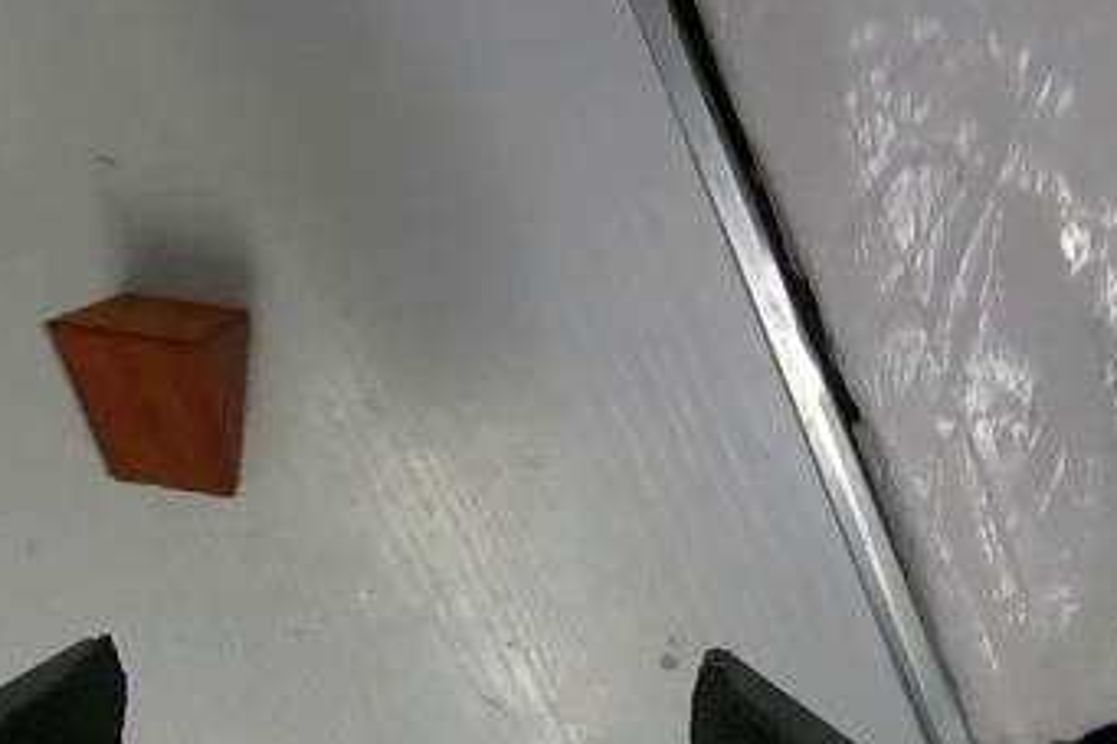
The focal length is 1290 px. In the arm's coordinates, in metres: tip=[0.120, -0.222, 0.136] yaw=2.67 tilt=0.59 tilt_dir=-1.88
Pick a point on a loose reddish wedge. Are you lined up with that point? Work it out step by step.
Loose reddish wedge: at (155, 391)
Where the gripper would land: (495, 420)
Error right in the picture ≈ -0.065 m
Error up in the picture ≈ 0.009 m
Picture right, in the arm's axes = (cos(yaw), sin(yaw)) = (cos(2.67), sin(2.67)) = (-0.891, 0.454)
Picture up, in the arm's axes = (-sin(yaw), cos(yaw)) = (-0.454, -0.891)
Move = error right × picture right + error up × picture up = -0.065 × (-0.891, 0.454) + 0.009 × (-0.454, -0.891) = (0.054, -0.038) m
New position = tip + move = (0.120, -0.222) + (0.054, -0.038) = (0.174, -0.260) m
Length of the move = √(0.054² + (-0.038)²) = 0.066 m
Lined up (within 0.02 m)? 0.066 ≥ 0.02, so no
